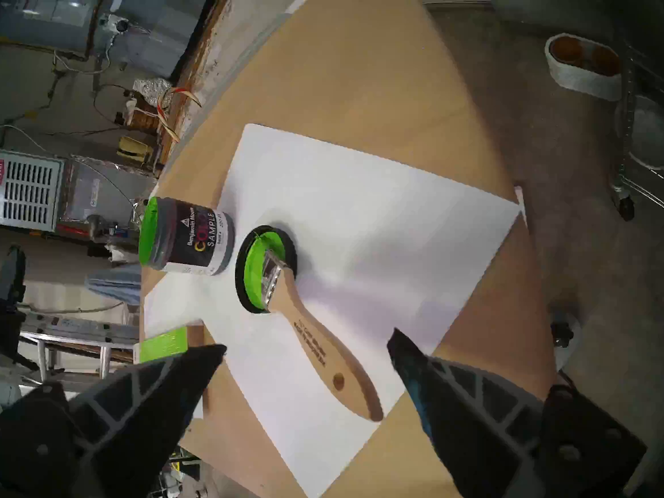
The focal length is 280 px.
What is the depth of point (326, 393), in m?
0.175
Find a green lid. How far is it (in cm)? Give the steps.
Location: (149, 223)
Edge pixels: (141, 264), (154, 197)
Size in pixels = √((154 - 141)² + (264 - 197)²) = 68 px
True size ≈ 6.8 cm
Depth = focal length × true size / size in pixels = 280 × 6.8 / 68 = 28.0 cm
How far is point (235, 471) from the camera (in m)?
0.244
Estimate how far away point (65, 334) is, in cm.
107.6
